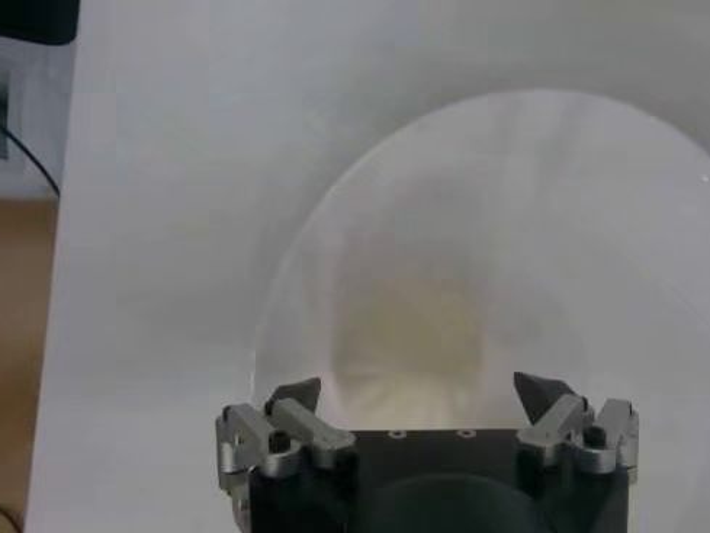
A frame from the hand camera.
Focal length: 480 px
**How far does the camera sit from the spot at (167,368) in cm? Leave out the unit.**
25.1

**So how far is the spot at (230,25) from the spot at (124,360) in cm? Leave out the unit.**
17.7

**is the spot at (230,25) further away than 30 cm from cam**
nope

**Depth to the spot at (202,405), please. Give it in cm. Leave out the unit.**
25.3

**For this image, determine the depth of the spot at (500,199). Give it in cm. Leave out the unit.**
25.4

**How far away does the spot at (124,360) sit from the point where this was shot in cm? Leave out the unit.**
25.0

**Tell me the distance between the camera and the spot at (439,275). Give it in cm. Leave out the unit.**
25.7

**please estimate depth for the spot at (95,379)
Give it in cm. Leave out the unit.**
24.9

